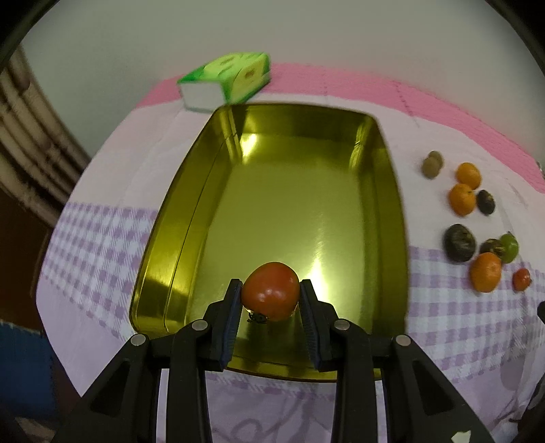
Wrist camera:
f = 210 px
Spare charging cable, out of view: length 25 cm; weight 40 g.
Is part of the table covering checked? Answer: Yes, it is
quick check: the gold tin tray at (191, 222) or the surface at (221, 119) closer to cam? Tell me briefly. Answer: The gold tin tray at (191, 222) is nearer the lens.
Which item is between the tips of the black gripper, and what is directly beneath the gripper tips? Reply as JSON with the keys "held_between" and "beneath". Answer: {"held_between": "round red-orange fruit-like object", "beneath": "shiny gold tray"}
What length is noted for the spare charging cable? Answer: 25 cm
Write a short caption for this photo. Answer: Gripper over a shiny tray
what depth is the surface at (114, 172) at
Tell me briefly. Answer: Around 24.1 cm.
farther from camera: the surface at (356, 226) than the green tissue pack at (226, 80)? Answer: No
